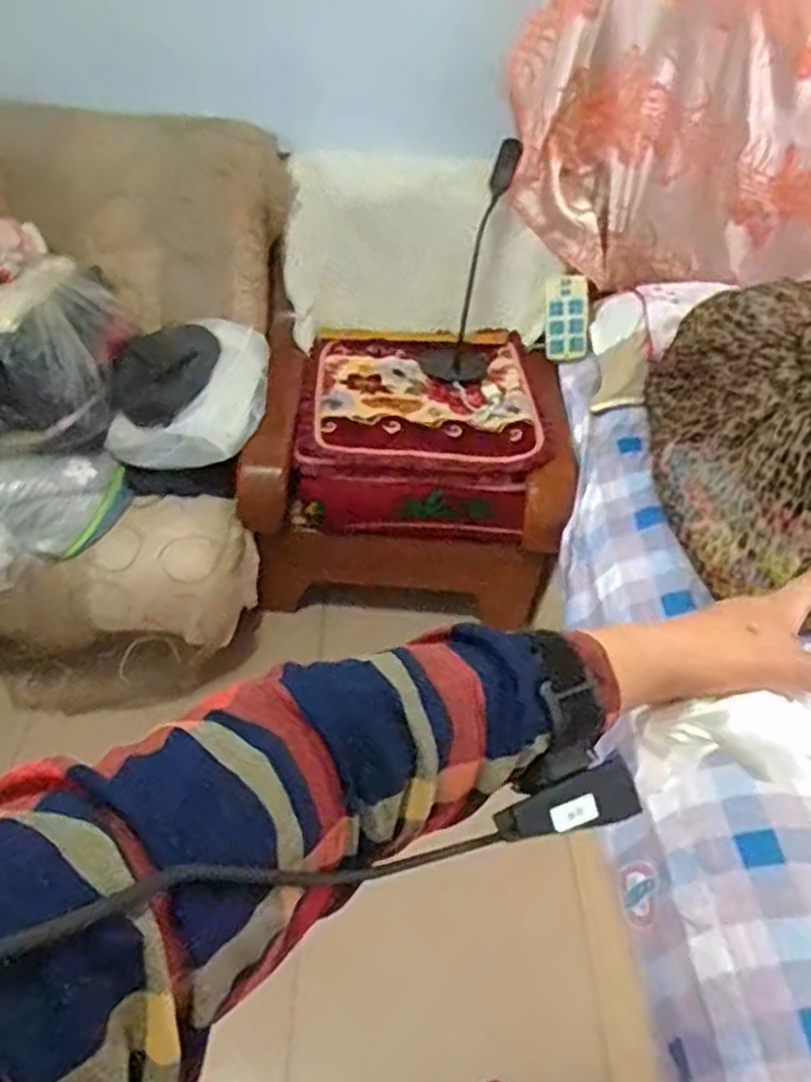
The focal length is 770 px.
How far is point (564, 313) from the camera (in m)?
1.754
